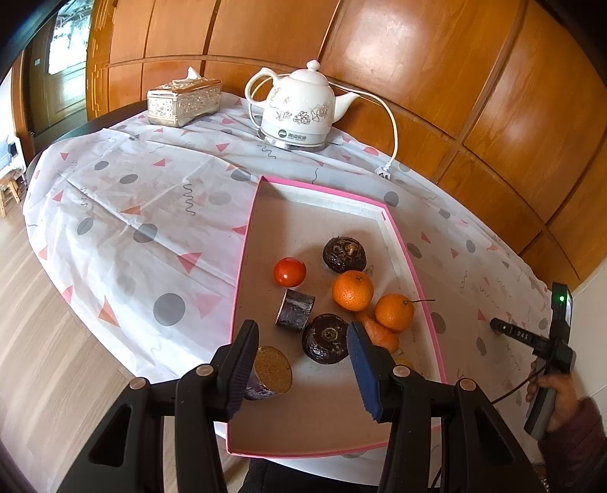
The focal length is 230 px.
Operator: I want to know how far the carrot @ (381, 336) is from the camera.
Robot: roughly 19.5 cm
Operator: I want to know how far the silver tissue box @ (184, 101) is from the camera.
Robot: roughly 37.2 cm
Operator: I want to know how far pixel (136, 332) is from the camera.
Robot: roughly 16.7 cm
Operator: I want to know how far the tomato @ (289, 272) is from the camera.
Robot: roughly 20.8 cm
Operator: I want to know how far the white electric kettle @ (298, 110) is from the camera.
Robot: roughly 36.9 cm
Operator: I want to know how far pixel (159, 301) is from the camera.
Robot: roughly 17.8 cm
